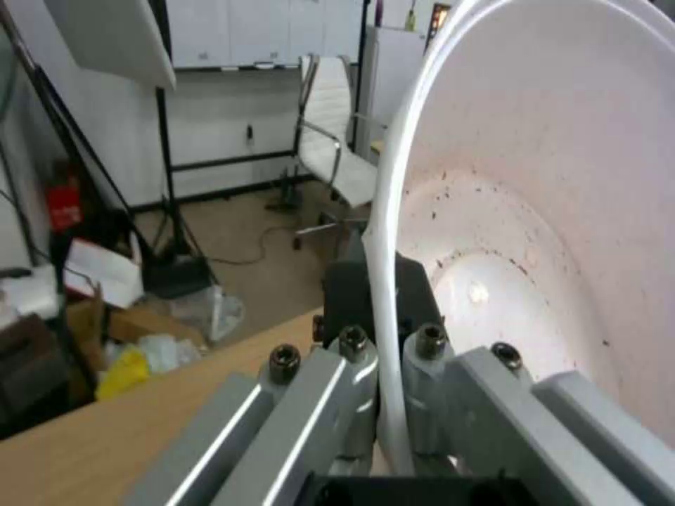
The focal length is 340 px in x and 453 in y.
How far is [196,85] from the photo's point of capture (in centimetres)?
248.1

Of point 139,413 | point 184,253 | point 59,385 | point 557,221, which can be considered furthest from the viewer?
point 184,253

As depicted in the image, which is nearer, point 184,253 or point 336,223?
point 184,253

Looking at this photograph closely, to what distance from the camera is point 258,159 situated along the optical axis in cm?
275.5

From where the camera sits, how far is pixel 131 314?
58.39 inches

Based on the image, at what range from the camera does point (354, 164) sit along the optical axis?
239.9cm

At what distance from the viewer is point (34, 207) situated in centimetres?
159.6

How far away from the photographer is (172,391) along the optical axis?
0.555m

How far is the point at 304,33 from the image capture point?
266.5cm

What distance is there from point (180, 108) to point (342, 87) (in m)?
1.183

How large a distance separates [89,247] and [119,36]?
0.710 metres

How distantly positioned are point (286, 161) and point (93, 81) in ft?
4.755

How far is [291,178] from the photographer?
3.127 meters

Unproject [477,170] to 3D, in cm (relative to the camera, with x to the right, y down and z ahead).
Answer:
(9.0, -4.0, 21.9)

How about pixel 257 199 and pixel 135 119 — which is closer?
pixel 135 119

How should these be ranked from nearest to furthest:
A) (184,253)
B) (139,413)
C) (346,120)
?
(139,413) → (184,253) → (346,120)

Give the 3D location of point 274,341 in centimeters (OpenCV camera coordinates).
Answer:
(-12.0, 12.7, 65.8)

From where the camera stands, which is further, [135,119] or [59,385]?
[135,119]

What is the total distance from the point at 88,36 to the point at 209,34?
107.7 centimetres

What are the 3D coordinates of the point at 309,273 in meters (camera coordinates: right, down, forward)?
(-0.186, 0.101, 2.297)

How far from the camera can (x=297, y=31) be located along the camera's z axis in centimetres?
262.0

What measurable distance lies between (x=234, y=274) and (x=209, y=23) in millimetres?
1254

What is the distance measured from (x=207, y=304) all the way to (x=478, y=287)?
181.7 cm
